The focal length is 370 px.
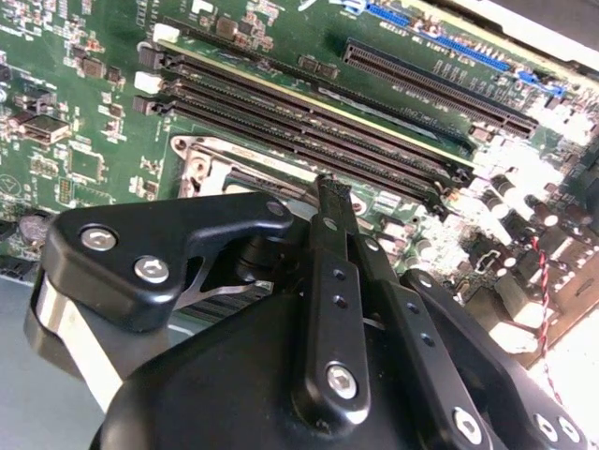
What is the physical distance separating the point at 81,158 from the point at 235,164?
0.266 ft

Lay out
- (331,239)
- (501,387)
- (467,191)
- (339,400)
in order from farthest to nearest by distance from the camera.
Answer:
(467,191) > (331,239) > (501,387) > (339,400)

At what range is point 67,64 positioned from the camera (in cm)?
16.4

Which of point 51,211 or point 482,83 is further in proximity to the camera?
point 51,211

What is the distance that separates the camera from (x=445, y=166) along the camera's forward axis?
0.571 ft

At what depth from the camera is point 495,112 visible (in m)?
0.16

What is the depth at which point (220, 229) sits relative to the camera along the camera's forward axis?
9.4cm

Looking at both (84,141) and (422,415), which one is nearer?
(422,415)

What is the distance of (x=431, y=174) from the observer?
0.18 metres

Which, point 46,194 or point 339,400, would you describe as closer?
point 339,400

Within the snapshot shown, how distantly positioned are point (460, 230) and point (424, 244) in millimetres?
21

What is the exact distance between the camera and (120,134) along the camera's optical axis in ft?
0.59

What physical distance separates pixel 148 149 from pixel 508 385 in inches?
6.87

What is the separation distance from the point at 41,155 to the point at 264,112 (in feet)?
0.39

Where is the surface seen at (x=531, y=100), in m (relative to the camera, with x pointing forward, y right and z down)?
(0.163, 0.103, -0.054)

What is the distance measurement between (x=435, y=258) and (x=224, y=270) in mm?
141

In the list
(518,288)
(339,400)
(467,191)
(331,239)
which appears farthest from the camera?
(518,288)

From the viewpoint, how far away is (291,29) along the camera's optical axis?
0.15m

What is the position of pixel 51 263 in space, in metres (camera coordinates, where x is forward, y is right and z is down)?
(0.070, -0.047, 0.008)

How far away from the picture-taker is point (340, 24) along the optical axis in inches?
5.92

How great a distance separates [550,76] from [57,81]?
197 mm

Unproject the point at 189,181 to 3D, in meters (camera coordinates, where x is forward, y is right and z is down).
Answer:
(0.185, -0.054, -0.021)

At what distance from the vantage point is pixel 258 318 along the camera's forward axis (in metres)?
0.08
